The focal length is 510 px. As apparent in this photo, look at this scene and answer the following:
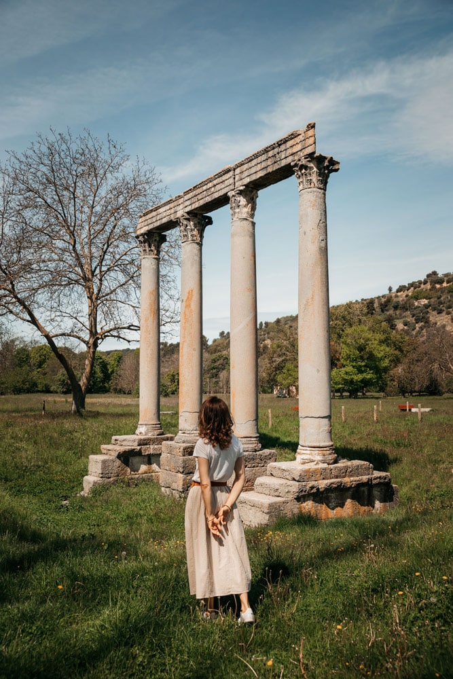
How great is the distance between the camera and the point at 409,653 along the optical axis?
3.47 metres

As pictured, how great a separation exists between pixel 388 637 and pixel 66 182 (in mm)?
20432

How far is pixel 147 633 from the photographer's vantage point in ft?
13.6

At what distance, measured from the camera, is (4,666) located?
3611 mm

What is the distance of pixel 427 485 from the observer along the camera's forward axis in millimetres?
10695

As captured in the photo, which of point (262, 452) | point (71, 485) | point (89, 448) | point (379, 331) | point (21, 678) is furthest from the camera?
point (379, 331)

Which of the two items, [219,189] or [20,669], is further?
[219,189]

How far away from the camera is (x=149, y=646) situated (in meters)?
3.98

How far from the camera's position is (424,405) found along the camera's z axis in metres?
37.1

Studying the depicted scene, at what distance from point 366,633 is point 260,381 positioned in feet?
209

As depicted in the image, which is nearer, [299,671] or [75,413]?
[299,671]

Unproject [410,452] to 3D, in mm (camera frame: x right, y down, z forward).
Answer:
(4942, 3036, 13648)

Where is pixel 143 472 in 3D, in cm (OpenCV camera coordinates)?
(-208, 336, 1279)

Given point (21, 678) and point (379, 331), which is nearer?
point (21, 678)

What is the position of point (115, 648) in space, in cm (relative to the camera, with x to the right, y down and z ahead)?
(-87, 242, 398)

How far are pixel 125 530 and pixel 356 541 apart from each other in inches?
145

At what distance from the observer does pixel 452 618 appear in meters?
4.06

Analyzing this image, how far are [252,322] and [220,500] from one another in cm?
654

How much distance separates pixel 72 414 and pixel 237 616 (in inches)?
653

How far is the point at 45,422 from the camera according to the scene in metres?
16.9

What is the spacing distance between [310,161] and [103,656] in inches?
329

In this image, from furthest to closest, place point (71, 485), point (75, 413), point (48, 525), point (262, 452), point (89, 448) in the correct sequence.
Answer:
point (75, 413) > point (89, 448) > point (71, 485) > point (262, 452) > point (48, 525)

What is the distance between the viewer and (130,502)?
10406 millimetres
